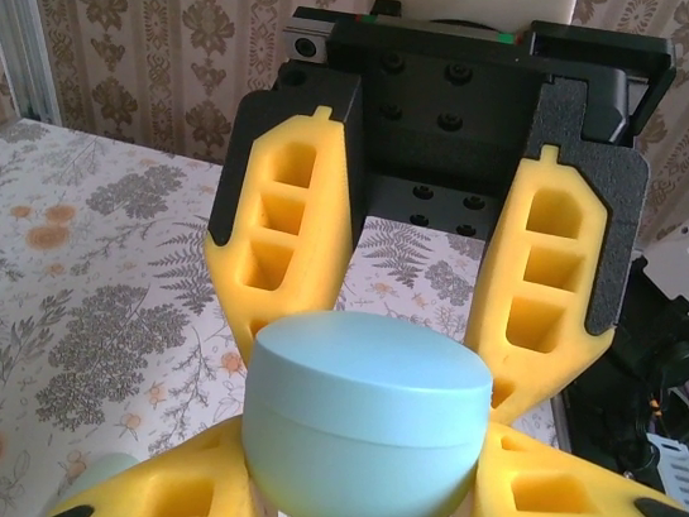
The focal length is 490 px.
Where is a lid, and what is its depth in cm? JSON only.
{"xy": [367, 377], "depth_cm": 6.3}
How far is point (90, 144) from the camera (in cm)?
65.2
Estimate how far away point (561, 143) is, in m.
0.103
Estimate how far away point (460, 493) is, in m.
0.070
